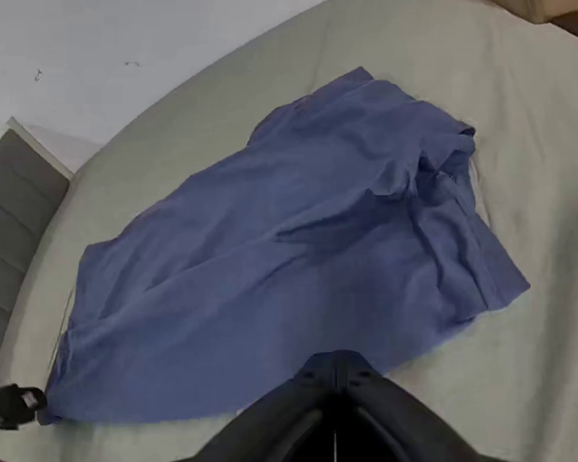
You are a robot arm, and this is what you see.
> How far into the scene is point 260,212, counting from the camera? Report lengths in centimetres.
37.3
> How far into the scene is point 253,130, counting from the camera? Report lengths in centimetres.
52.1
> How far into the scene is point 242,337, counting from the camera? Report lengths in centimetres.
30.2
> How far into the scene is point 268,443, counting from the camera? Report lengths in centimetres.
6.6
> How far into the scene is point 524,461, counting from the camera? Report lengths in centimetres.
13.6
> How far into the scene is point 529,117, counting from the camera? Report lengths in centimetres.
26.4
